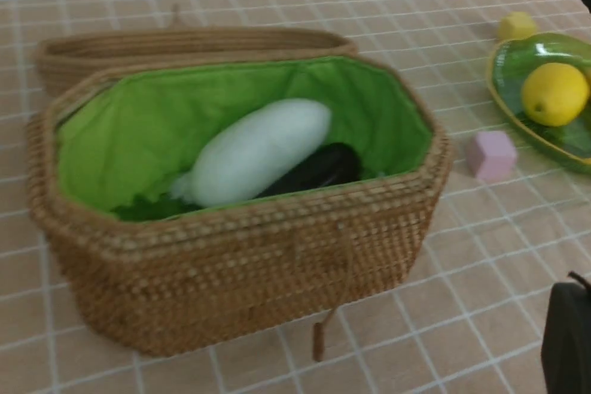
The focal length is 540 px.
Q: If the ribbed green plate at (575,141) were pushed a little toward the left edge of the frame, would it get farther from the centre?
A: no
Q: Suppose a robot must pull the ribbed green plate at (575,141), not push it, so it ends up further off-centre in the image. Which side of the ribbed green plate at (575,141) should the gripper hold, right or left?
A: right
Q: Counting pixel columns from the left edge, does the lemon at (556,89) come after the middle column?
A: yes
